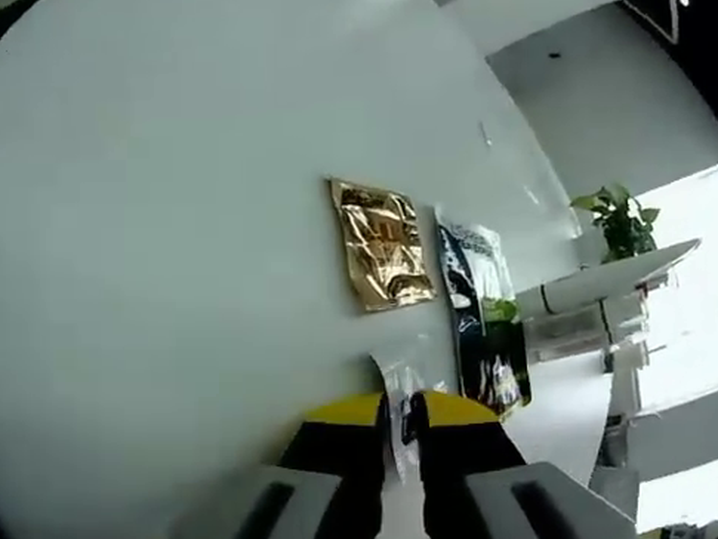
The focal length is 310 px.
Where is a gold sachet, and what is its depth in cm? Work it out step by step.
Pixel: (382, 264)
Opposite edges: (366, 187), (399, 307)
Size in pixels = sqrt((399 - 366)^2 + (307 - 187)^2) = 124 px
Real size: about 6.0 cm
Depth = focal length * real size / size in pixels = 310 * 6.0 / 124 = 15.0 cm
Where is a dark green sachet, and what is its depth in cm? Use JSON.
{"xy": [483, 320], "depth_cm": 19.9}
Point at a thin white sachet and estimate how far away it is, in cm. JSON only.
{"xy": [394, 394], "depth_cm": 11.6}
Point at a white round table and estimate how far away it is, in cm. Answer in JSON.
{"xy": [133, 243], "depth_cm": 6.3}
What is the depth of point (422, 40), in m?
0.347
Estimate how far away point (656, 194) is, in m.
1.854
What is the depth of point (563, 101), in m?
2.383
